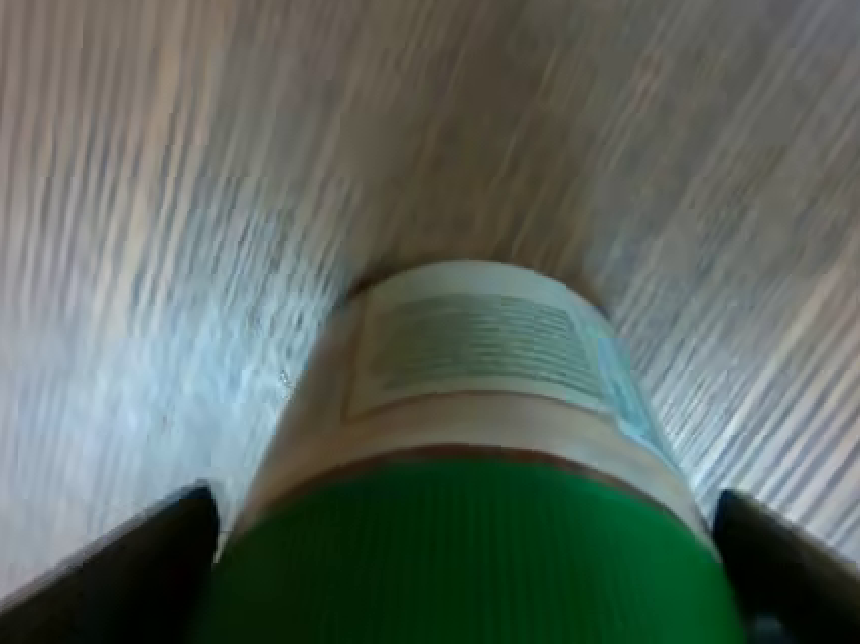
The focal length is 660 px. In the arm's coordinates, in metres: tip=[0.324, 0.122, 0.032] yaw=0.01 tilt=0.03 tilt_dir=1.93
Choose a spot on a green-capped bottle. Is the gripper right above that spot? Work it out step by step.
Green-capped bottle: at (480, 383)
Where the gripper would land: (466, 361)
Gap right in the image ≈ 0.002 m
Gap up in the image ≈ 0.024 m, after correcting for the viewing angle (in raw pixels, the point is below the landing spot)
Image right, in the arm's axes = (cos(yaw), sin(yaw)) = (cos(0.01), sin(0.01)) = (1.000, 0.010)
Image up, in the arm's axes = (-sin(yaw), cos(yaw)) = (-0.010, 1.000)
Move = gap right × image right + gap up × image up = 0.002 × (1.000, 0.010) + 0.024 × (-0.010, 1.000) = (0.002, 0.024) m
Target = tip + move = (0.324, 0.122) + (0.002, 0.024) = (0.326, 0.146) m
Length of the move = √(0.002² + 0.024²) = 0.024 m
Lined up (within 0.02 m)? 0.024 ≥ 0.02, so no
